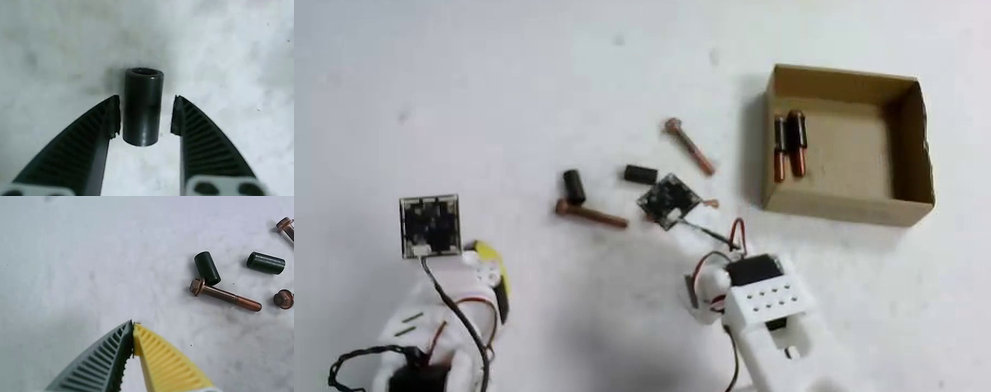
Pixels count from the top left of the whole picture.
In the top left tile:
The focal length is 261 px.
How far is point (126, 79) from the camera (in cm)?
11.7
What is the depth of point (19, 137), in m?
0.123
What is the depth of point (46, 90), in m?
0.120
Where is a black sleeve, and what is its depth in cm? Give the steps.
Position in the image: (144, 107)
Edge pixels: (138, 146), (144, 68)
Apparent size = sqrt((144 - 138)**2 + (146 - 68)**2) = 78 px
Physical size ~ 3.6 cm
Depth = focal length * physical size / apparent size = 261 * 3.6 / 78 = 12.0 cm
